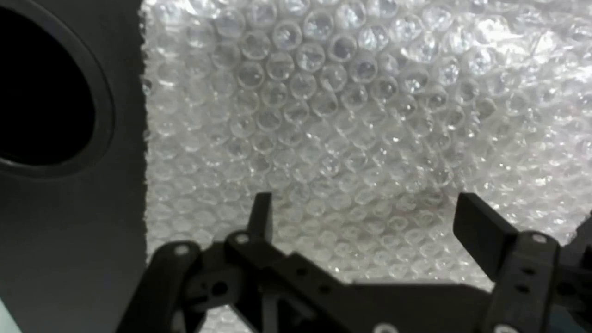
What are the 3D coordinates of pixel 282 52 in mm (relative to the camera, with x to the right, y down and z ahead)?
(-6, -47, 137)

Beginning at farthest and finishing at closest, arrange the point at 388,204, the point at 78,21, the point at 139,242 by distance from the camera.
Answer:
the point at 139,242, the point at 388,204, the point at 78,21

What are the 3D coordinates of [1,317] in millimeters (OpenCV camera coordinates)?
(-190, 96, 217)

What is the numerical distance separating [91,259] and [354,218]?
156 millimetres

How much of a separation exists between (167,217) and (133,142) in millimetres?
40

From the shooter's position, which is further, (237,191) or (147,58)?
(237,191)

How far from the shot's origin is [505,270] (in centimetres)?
9.2

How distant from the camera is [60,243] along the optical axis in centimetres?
19.3

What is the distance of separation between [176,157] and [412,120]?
10.8 centimetres

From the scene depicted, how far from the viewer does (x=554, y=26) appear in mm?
137

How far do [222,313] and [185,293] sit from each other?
0.12 meters

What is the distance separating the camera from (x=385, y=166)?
0.16m

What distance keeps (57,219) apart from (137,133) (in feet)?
0.25

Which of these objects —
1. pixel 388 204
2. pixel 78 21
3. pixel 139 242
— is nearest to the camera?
pixel 78 21

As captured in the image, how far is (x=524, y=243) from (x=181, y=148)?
0.14 meters

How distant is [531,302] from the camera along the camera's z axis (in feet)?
0.26

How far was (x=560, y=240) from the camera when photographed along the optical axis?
0.621 feet

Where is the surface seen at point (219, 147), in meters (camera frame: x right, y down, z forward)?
(-0.036, -0.009, 0.154)

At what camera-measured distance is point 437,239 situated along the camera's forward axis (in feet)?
0.59

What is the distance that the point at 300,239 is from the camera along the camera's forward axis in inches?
7.03

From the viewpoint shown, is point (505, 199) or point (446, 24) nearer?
point (446, 24)

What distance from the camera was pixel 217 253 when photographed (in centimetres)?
11.5

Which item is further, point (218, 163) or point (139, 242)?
point (139, 242)
